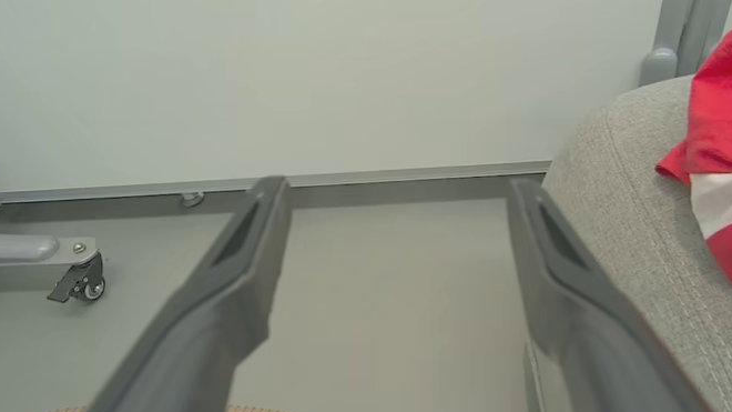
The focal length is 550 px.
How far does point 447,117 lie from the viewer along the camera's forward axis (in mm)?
697

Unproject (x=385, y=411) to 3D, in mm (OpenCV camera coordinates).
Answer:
(20, 211, 583)

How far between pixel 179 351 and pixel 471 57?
61.9cm

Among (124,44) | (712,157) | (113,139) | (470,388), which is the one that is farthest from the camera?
(113,139)

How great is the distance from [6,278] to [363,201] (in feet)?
1.683

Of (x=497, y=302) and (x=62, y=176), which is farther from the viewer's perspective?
(x=62, y=176)

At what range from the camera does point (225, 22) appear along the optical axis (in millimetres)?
628

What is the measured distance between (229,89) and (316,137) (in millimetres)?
129

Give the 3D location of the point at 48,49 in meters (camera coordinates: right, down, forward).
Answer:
(-0.397, -0.194, 0.661)

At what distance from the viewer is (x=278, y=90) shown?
684mm

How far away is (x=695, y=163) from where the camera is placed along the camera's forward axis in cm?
24.3

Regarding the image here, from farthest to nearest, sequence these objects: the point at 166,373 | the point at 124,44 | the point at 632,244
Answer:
1. the point at 124,44
2. the point at 632,244
3. the point at 166,373

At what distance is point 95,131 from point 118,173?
0.241ft

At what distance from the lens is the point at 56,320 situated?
0.734 metres

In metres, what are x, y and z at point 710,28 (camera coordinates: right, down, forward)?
(0.399, -0.204, 0.595)

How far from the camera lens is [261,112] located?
2.324 ft

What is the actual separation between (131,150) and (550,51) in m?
0.574

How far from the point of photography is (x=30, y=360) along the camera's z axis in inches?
27.18

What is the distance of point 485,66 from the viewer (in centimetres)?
64.7

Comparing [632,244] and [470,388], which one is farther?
[470,388]

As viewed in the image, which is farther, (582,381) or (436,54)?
(436,54)

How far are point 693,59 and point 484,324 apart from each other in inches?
15.76

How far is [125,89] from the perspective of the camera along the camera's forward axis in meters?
0.695
